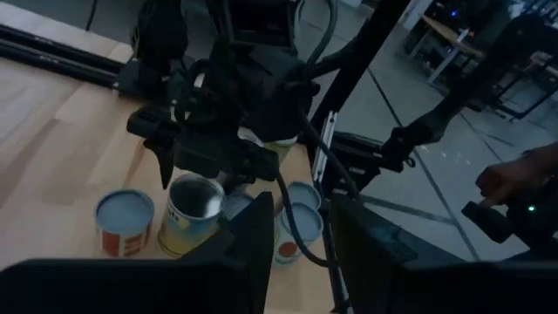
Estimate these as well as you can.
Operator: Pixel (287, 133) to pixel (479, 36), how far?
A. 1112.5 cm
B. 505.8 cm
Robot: B
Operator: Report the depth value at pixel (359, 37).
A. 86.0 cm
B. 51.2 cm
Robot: B
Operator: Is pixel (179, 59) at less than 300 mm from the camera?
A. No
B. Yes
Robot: A
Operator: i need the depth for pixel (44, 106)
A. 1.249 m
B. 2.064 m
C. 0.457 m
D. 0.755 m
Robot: C
